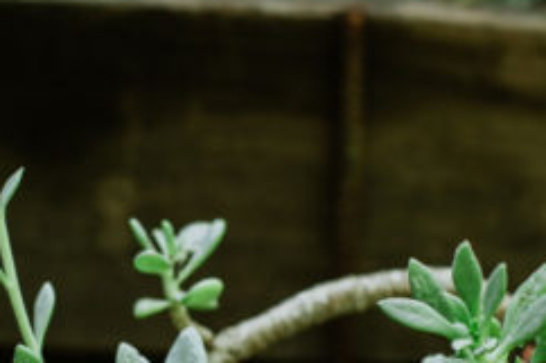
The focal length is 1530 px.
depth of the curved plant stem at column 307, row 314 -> 75.5 cm.
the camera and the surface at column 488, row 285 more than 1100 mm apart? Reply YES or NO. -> NO.
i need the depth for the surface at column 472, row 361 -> 63.8 cm.
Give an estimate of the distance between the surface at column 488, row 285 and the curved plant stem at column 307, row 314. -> 12.6 cm.
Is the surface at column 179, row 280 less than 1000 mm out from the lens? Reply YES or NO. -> YES.
